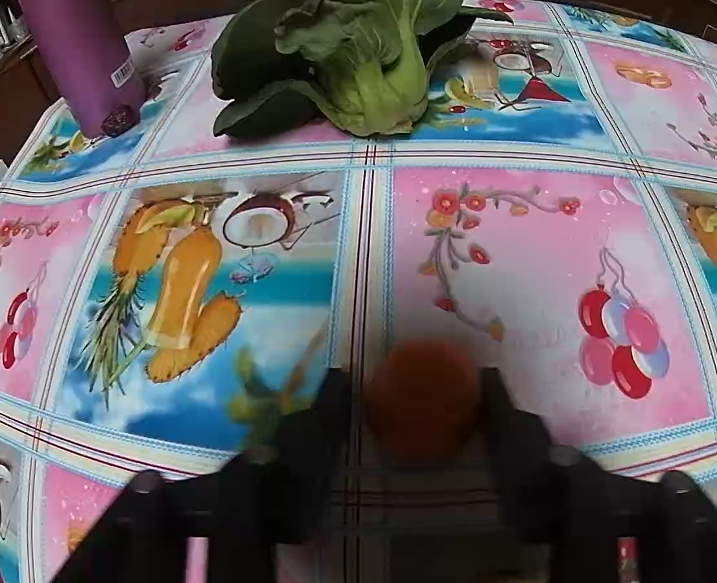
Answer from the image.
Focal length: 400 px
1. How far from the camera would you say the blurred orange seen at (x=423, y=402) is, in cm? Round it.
10
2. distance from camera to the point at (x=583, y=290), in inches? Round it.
5
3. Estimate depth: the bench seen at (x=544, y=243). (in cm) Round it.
15
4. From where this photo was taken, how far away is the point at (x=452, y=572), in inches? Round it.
4
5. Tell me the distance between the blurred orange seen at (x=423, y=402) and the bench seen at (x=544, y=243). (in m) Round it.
0.09
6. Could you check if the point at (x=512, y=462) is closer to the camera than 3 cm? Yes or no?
No
